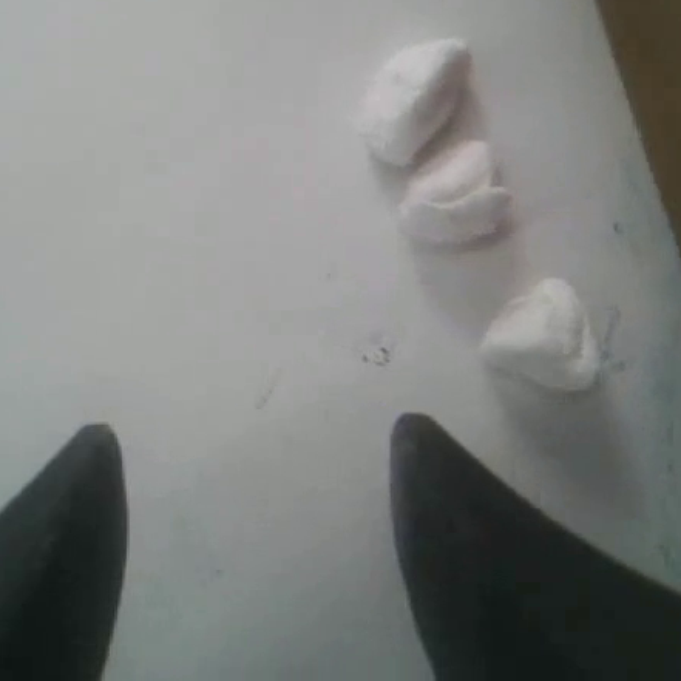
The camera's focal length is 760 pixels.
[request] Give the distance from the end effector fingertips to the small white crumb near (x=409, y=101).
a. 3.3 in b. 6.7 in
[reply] a.
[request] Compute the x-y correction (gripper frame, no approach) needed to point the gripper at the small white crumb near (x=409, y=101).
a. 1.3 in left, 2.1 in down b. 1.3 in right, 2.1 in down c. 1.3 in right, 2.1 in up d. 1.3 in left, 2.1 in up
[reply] c.
